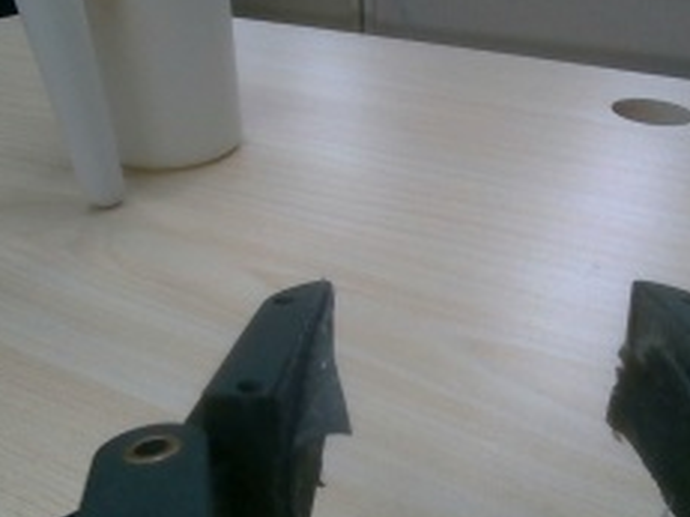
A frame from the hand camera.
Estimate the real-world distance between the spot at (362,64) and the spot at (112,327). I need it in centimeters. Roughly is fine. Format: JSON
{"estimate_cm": 31}
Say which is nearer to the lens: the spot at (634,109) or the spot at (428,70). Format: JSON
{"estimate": "spot at (634,109)"}
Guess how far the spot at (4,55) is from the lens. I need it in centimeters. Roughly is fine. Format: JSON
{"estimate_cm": 50}
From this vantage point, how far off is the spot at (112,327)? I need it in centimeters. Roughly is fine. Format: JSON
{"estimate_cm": 22}
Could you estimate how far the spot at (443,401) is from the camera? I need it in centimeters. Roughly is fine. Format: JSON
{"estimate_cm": 19}
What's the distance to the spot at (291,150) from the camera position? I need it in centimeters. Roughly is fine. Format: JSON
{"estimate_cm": 34}
